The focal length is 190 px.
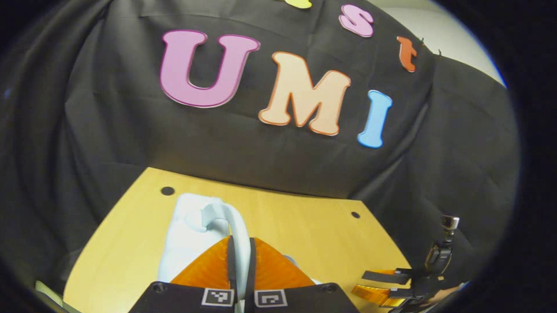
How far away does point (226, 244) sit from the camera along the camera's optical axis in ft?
0.372

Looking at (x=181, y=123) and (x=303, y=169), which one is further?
(x=303, y=169)

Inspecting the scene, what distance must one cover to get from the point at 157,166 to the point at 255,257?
71.5 centimetres

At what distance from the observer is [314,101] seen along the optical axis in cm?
64.2

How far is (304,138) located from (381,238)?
1.981 feet

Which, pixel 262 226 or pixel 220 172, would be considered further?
pixel 220 172

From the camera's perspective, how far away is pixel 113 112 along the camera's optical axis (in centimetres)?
46.6

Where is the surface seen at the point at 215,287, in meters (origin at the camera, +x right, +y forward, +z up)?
(-0.027, 0.063, -0.072)

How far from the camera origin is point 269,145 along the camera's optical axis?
0.685m

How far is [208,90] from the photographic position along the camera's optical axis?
1.729 ft

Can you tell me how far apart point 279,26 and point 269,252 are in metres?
0.693

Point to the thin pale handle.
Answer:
(237, 229)

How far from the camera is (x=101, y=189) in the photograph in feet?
1.790

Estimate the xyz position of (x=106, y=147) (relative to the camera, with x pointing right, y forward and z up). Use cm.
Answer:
(-68.8, 50.7, 5.1)

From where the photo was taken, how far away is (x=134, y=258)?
27.0cm

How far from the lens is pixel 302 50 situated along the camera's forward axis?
0.546m

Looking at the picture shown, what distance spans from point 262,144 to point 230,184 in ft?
0.767

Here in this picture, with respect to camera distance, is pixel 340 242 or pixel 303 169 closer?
pixel 340 242
